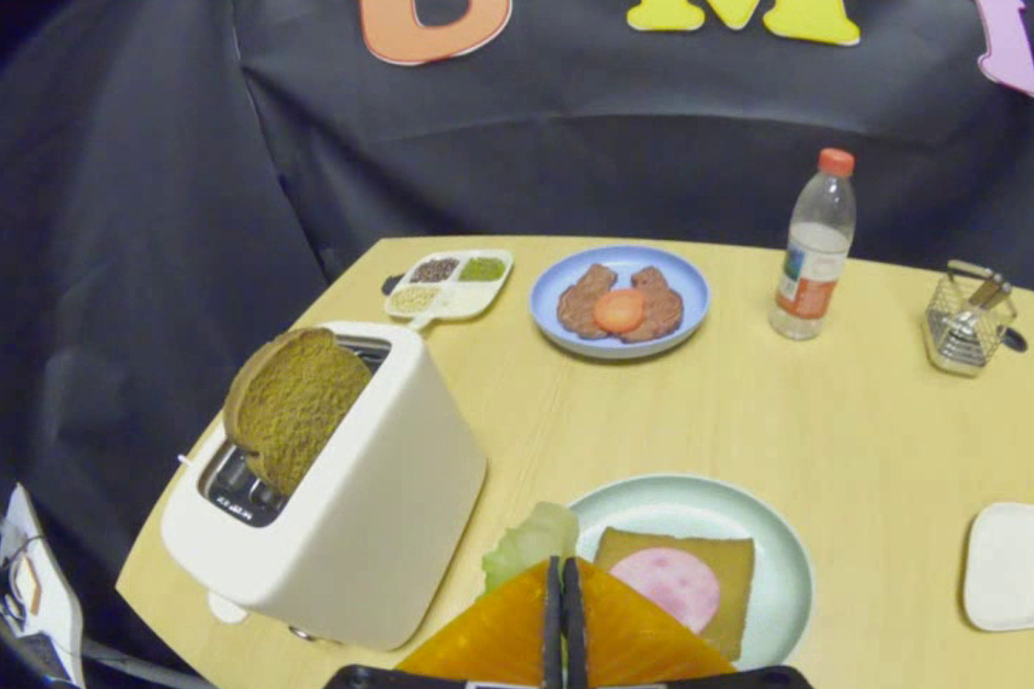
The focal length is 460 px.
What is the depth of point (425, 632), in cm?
26.4
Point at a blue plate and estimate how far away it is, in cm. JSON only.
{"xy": [627, 257], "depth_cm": 58.9}
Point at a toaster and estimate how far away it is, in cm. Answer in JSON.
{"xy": [324, 559], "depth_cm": 17.4}
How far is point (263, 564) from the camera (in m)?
0.146
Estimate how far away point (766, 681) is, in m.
0.060
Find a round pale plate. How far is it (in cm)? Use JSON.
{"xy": [665, 506], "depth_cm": 32.7}
